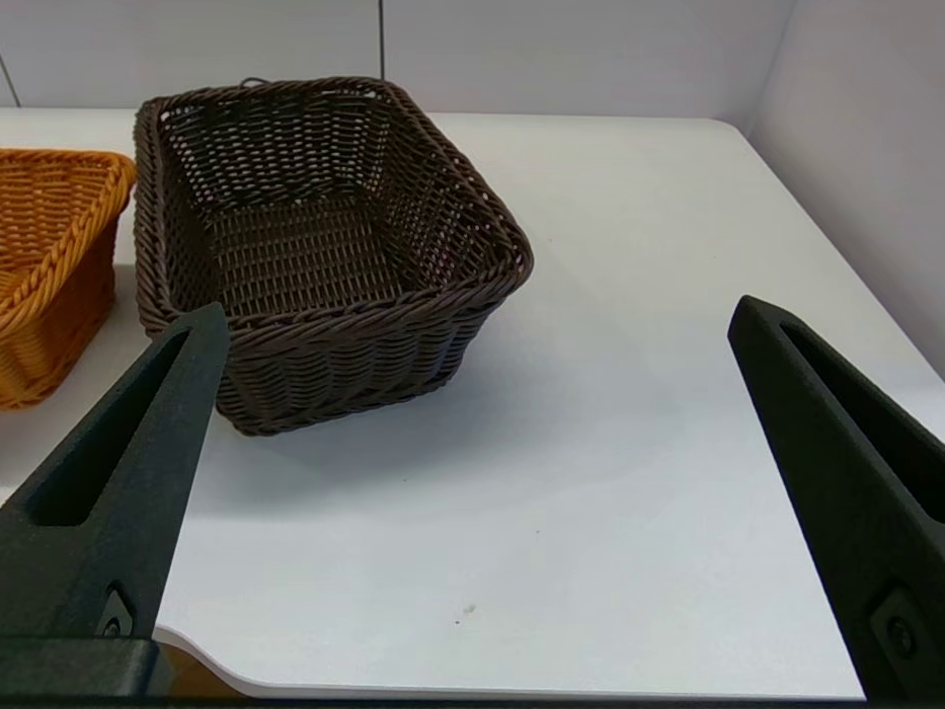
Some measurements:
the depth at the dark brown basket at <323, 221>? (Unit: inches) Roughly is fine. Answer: 21
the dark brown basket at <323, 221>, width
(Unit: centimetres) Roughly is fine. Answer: 21
